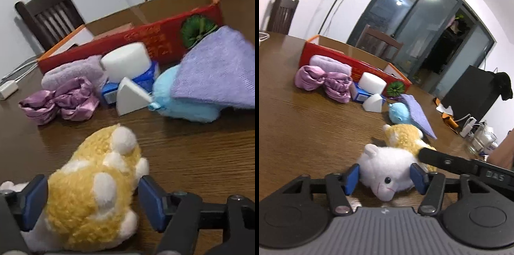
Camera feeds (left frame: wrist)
Input: Guess how far the yellow plush at pixel (92,200) is from the lens.
Output: 12.2 cm
Input: Is the surface at (164,127) nearer to the camera than the surface at (33,63), or the other way round?
Output: the surface at (164,127)
Input: From where this photo was taken, how far away is the surface at (81,191)?
Output: 12.4 cm
Input: What's the depth of the surface at (43,24) in this frame?
Output: 101.8 cm
